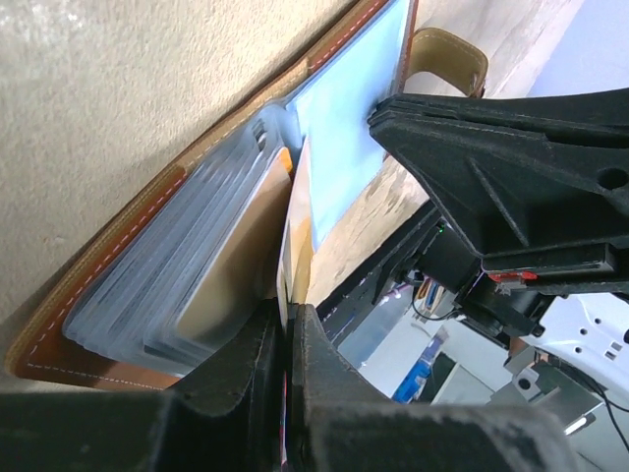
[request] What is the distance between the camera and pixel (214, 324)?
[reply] It's about 116 millimetres away.
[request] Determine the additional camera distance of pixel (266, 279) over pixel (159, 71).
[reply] Looks like 52 millimetres.
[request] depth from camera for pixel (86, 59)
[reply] Close to 70 millimetres.
